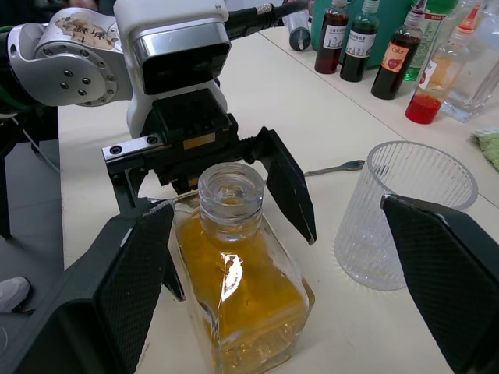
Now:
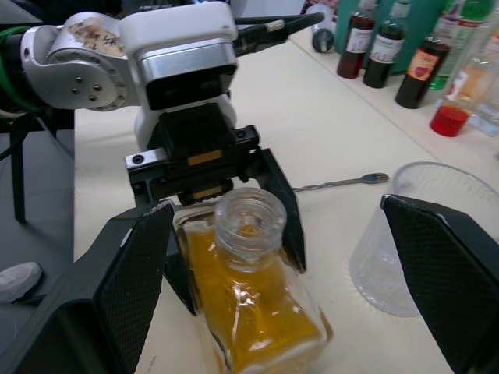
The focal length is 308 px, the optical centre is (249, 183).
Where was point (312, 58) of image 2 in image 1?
[290, 56]
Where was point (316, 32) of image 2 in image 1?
[293, 31]
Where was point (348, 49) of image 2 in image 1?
[325, 45]
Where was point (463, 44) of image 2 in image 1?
[432, 36]
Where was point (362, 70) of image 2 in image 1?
[339, 65]
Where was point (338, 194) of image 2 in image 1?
[320, 181]
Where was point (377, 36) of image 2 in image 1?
[351, 31]
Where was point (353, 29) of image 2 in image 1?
[328, 26]
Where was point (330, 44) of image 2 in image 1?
[307, 42]
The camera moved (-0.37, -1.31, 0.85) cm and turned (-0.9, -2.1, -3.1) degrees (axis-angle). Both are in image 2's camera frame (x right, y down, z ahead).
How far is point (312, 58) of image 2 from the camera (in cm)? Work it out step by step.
In image 1: (290, 56)
Lens distortion: small
Corrected for the turn = (290, 56) rotated by (0.9, 2.1, 3.1) degrees = (309, 52)
Disparity in y = 52 - 58 = -6 px, too small to triangulate
Depth by eye ≈ 55.3 cm
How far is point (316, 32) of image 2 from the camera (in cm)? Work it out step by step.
In image 1: (293, 31)
Lens distortion: small
Corrected for the turn = (293, 31) rotated by (0.9, 2.1, 3.1) degrees = (313, 27)
Disparity in y = 27 - 32 = -5 px, too small to triangulate
Depth by eye ≈ 54.7 cm
